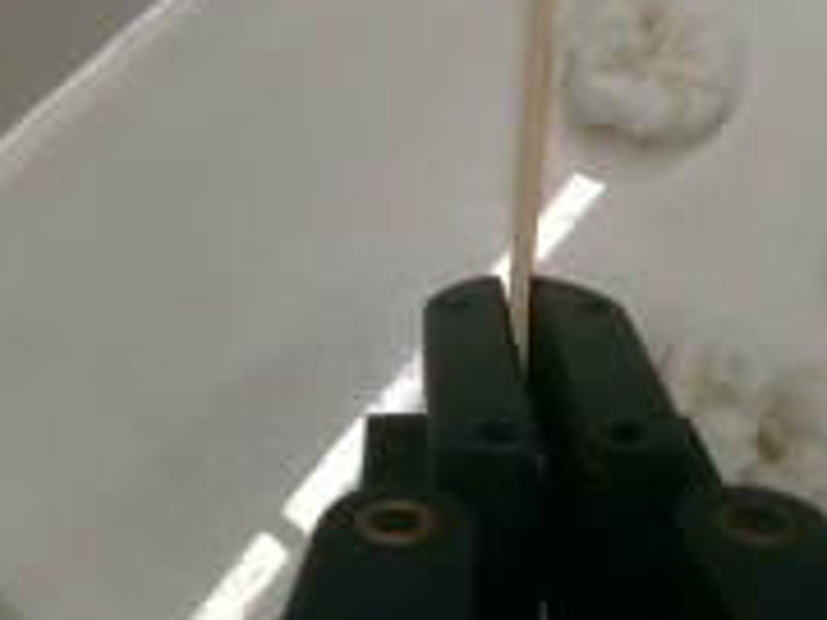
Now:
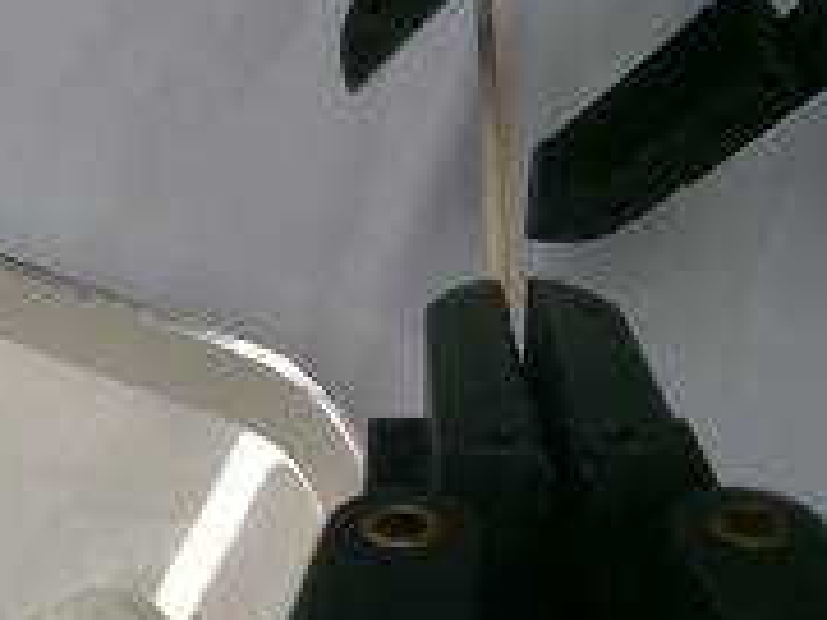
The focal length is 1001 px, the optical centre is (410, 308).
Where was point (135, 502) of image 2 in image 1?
out of view
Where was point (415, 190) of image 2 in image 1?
out of view
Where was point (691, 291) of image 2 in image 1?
out of view
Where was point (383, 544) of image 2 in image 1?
on the gripper
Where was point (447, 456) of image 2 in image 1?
on the gripper
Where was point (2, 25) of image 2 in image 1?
out of view
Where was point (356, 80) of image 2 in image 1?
moved
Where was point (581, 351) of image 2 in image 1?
on the gripper
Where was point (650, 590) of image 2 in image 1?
on the gripper
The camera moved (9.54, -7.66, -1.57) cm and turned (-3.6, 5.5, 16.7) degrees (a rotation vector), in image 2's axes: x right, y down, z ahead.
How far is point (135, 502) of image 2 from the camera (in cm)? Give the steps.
In image 1: out of view, so can't triangulate
Depth by eye ≈ 15.0 cm
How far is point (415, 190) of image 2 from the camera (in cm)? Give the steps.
In image 1: out of view, so can't triangulate
Depth by eye ≈ 17.3 cm
